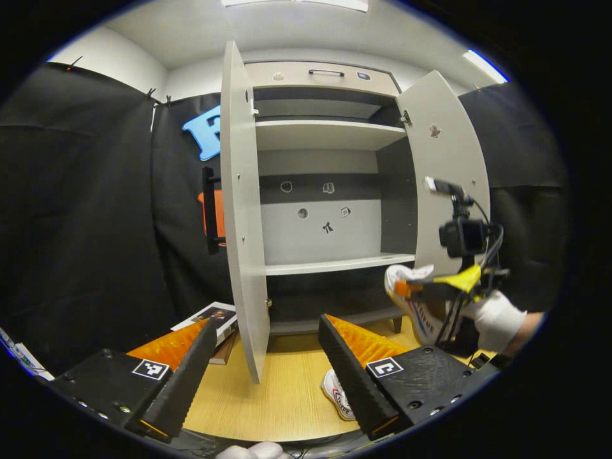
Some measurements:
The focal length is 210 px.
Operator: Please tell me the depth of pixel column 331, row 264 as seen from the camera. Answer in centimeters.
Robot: The estimated depth of pixel column 331, row 264 from the camera is 53.8 centimeters.
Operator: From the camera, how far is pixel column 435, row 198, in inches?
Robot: The z-distance from the camera to pixel column 435, row 198 is 17.7 inches.
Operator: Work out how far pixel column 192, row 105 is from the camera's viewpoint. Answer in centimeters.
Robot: From the lens, pixel column 192, row 105 is about 78.5 centimeters away.
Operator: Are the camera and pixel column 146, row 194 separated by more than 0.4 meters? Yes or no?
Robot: Yes
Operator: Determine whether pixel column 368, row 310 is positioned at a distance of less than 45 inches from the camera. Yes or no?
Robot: Yes
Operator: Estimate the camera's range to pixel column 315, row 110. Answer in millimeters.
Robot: The range from the camera to pixel column 315, row 110 is 649 millimeters.
